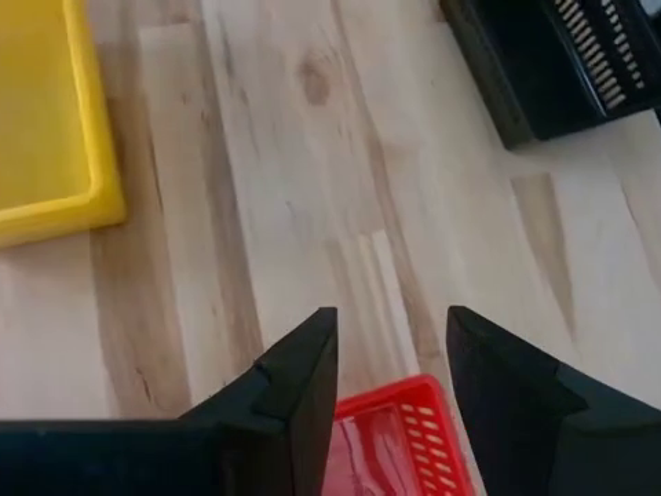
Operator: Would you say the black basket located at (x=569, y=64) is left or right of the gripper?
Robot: The black basket located at (x=569, y=64) lies to the gripper's right.
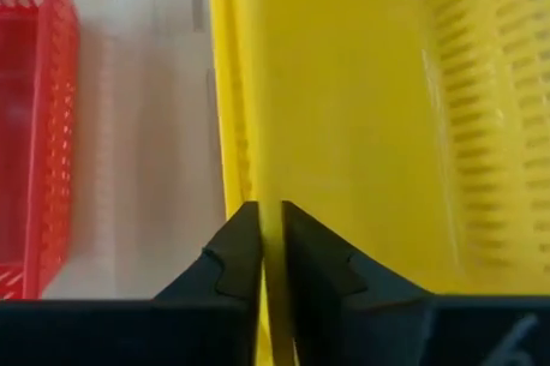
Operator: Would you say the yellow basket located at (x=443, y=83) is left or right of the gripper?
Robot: The yellow basket located at (x=443, y=83) lies to the gripper's right.
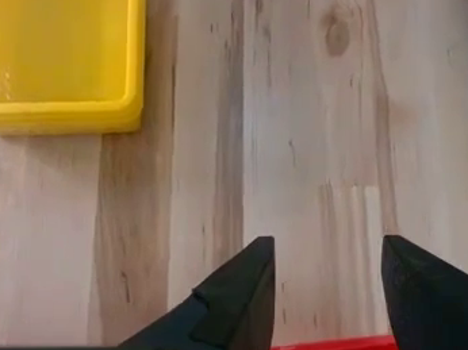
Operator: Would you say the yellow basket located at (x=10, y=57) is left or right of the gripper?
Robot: The yellow basket located at (x=10, y=57) lies to the gripper's left.
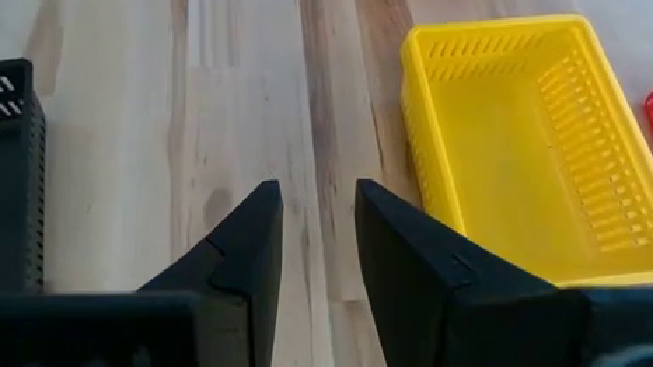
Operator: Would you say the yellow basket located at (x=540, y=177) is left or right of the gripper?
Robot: The yellow basket located at (x=540, y=177) lies to the gripper's right.
